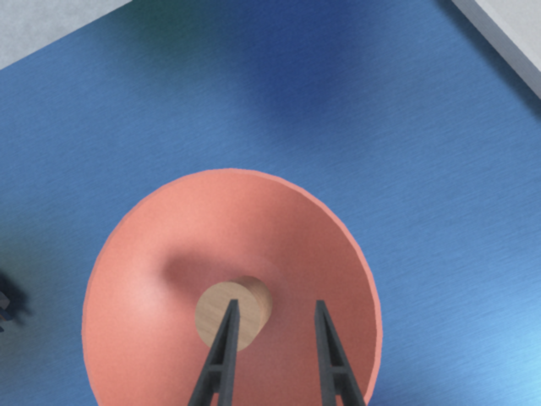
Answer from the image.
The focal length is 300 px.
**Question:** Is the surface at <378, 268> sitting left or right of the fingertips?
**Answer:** right

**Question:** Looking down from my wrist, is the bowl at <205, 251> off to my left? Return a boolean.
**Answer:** true

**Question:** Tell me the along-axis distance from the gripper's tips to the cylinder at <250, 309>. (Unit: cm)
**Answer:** 4.8 centimeters

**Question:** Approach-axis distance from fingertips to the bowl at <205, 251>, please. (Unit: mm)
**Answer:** 113 millimeters

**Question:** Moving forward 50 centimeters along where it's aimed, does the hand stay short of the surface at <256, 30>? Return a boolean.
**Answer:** false

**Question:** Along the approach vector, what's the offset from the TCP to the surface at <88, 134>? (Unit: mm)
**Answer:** 212 millimeters

